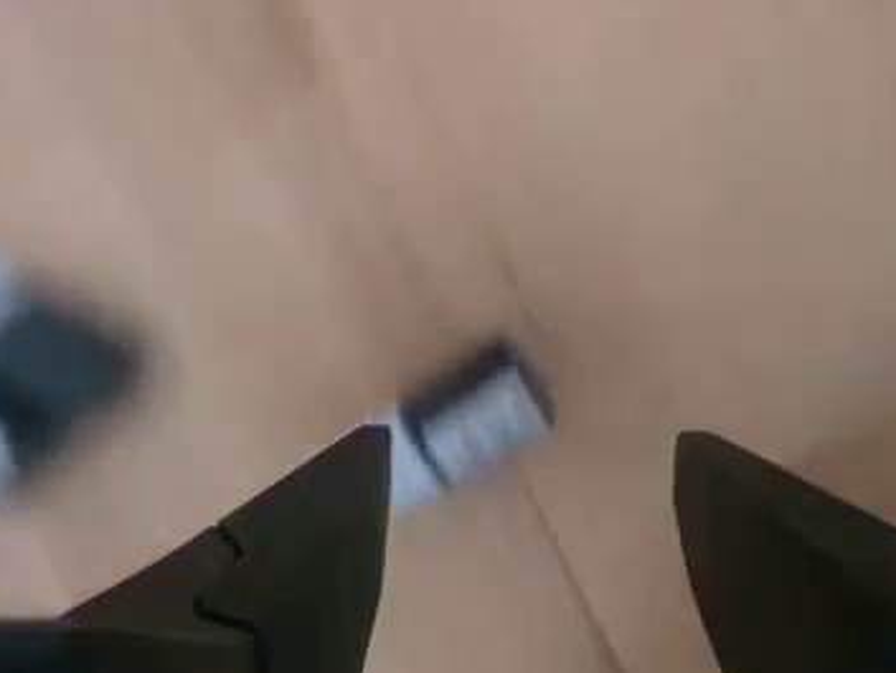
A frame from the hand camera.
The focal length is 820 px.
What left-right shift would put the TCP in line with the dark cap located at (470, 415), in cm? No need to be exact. 1 centimetre to the left
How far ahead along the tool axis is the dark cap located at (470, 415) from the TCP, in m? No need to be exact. 0.03 metres
